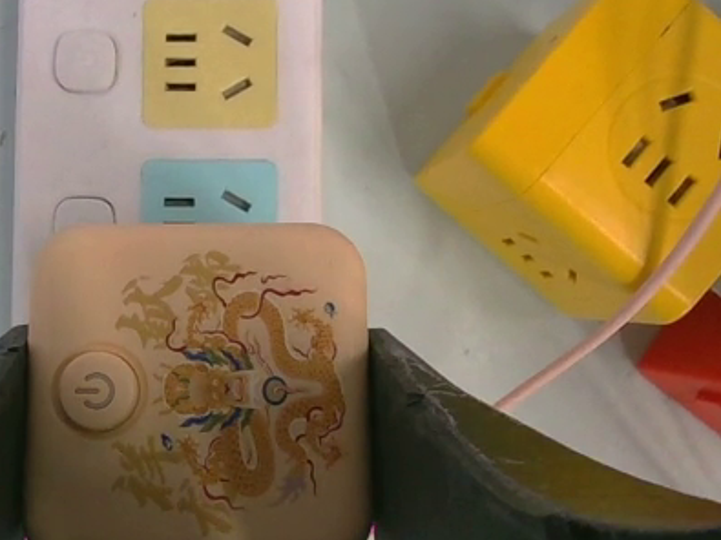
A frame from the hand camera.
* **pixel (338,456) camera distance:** 0.123m
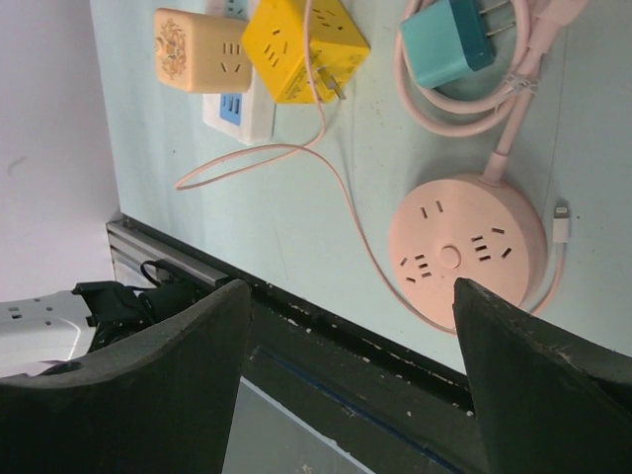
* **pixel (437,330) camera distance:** 0.321m
